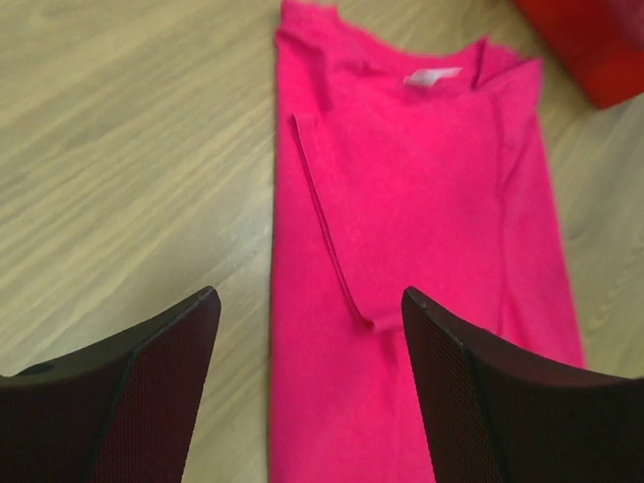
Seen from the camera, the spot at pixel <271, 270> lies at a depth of 257 mm.
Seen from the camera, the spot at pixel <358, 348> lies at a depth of 265 mm.
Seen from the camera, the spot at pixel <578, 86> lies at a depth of 392 mm.
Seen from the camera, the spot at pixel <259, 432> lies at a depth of 238 mm.
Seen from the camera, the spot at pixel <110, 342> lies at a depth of 92 mm.
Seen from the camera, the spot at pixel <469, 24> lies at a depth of 354 mm.
